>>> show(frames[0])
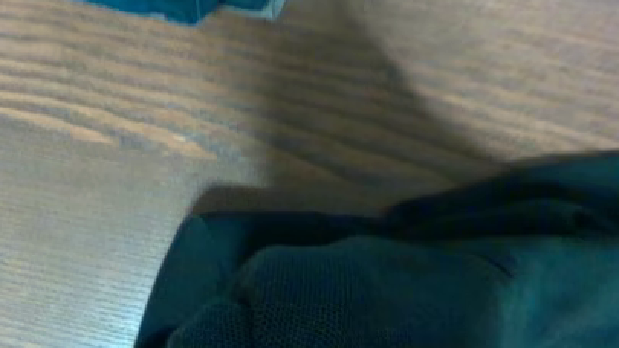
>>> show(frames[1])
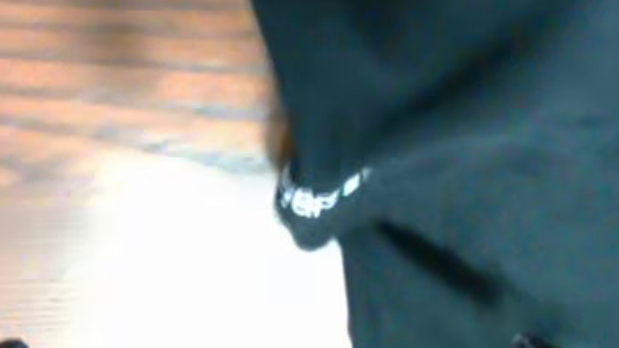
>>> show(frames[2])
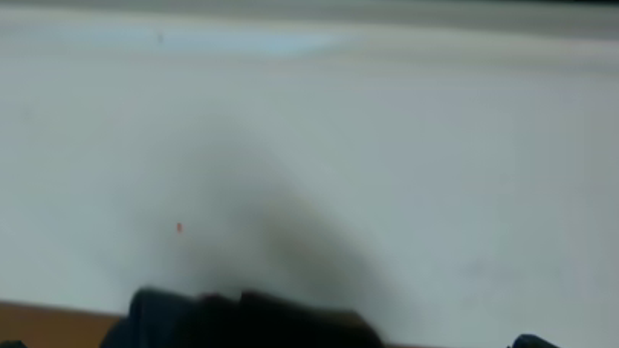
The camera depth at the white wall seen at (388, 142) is 384 mm.
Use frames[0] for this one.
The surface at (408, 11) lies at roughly 311 mm from the camera.
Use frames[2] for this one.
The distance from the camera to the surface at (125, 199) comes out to 443 mm.
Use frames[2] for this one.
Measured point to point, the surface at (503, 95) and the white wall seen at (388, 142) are 85 mm apart.
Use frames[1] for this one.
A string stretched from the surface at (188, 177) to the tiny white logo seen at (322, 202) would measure 52 mm.
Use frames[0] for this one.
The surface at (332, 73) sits 303 mm from the camera.
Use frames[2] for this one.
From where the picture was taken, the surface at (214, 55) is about 345 mm away.
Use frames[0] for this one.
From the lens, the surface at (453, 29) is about 313 mm away.
